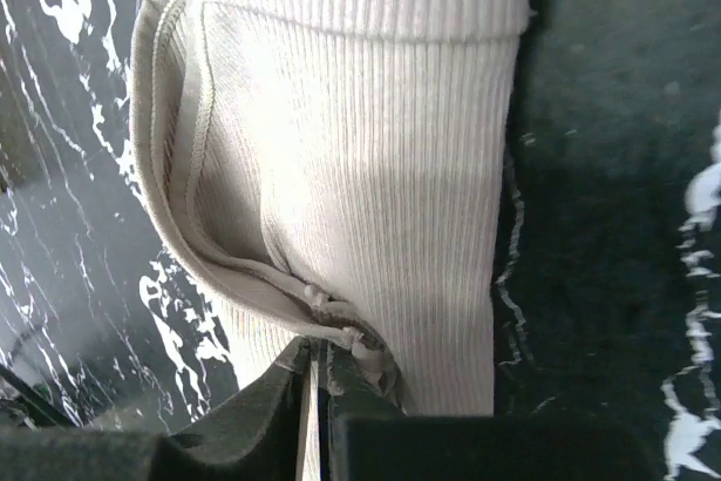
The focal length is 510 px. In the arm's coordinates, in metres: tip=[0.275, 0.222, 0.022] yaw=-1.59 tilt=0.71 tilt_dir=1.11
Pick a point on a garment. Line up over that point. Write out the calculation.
Garment: at (319, 106)
Going straight down, the gripper lands at: (334, 329)
Error right in the picture ≈ 0.004 m
Error up in the picture ≈ 0.069 m
Picture right, in the arm's axes = (cos(yaw), sin(yaw)) = (cos(-1.59), sin(-1.59)) = (-0.019, -1.000)
Picture up, in the arm's axes = (-sin(yaw), cos(yaw)) = (1.000, -0.019)
Move = error right · picture right + error up · picture up = 0.004 · (-0.019, -1.000) + 0.069 · (1.000, -0.019) = (0.069, -0.005) m
New position = tip + move = (0.275, 0.222) + (0.069, -0.005) = (0.344, 0.217) m
Length of the move = √(0.069² + (-0.005)²) = 0.069 m
Already lined up (within 0.02 m)? 0.069 ≥ 0.02, so no
